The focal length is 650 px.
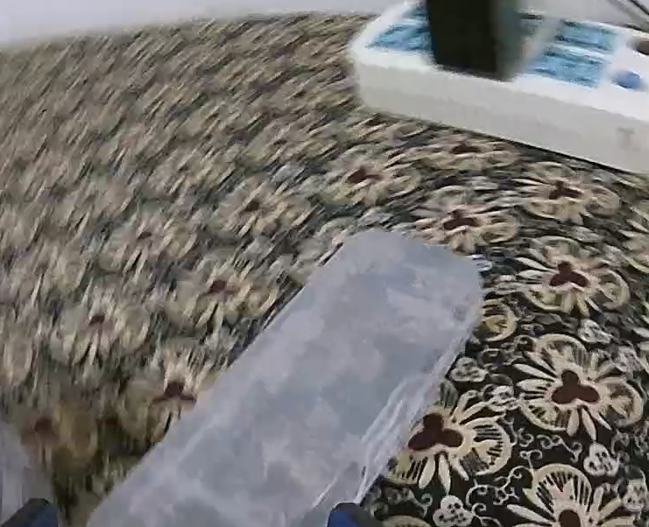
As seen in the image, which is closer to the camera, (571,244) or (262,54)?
(571,244)

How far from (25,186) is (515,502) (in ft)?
0.981

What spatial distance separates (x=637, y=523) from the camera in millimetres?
166

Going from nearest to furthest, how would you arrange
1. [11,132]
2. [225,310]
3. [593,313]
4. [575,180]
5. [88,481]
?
[88,481], [593,313], [225,310], [575,180], [11,132]

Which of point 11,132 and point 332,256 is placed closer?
point 332,256

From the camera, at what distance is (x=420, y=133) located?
12.53 inches

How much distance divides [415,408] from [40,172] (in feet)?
0.856

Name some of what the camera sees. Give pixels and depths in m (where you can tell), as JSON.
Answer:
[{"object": "patterned tablecloth", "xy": [631, 397], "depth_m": 0.198}, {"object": "clear plastic case", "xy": [285, 437]}, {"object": "power strip", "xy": [517, 87], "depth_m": 0.277}]

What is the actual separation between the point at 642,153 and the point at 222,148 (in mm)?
205

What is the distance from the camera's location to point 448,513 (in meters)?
0.176

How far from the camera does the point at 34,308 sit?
26.3 cm

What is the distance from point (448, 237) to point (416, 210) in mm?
22

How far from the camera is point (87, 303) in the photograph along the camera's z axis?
26.0cm

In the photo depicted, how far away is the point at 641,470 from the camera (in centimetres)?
17.8

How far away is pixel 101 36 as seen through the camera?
49.6cm

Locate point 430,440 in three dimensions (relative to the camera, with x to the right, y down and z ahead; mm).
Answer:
(34, 53, 195)

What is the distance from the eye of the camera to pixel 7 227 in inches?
12.28

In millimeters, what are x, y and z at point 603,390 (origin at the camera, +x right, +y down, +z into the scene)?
(94, 38, 200)
